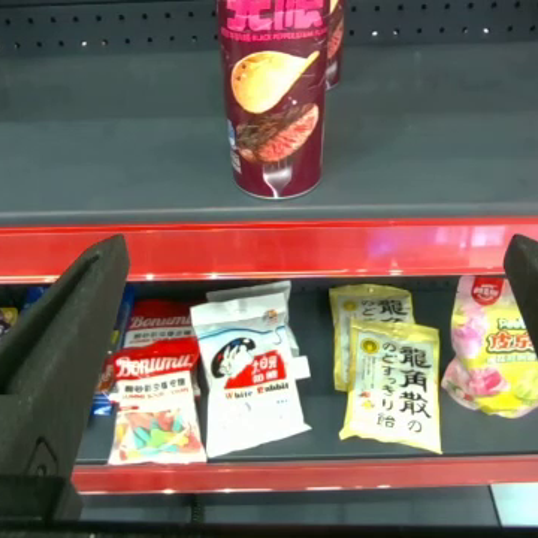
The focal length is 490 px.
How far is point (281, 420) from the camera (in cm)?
66.0
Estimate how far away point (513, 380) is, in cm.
63.1
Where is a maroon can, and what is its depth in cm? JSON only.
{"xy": [272, 30], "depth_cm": 26.2}
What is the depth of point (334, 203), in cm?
33.4
